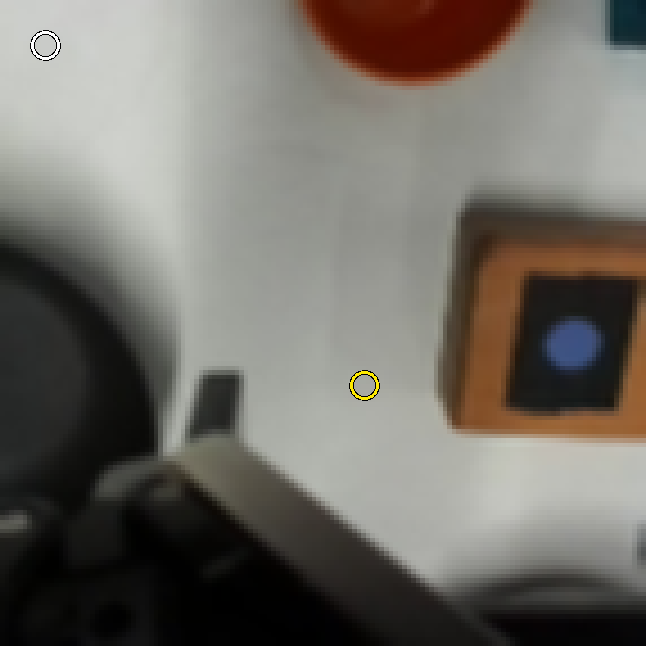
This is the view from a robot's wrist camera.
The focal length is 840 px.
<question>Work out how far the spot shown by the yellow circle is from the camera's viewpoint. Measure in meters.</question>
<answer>About 0.396 m.</answer>
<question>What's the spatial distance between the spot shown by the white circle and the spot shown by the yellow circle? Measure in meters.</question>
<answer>The distance is about 0.205 m.</answer>
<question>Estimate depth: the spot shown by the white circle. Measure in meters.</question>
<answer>That's 0.339 m.</answer>
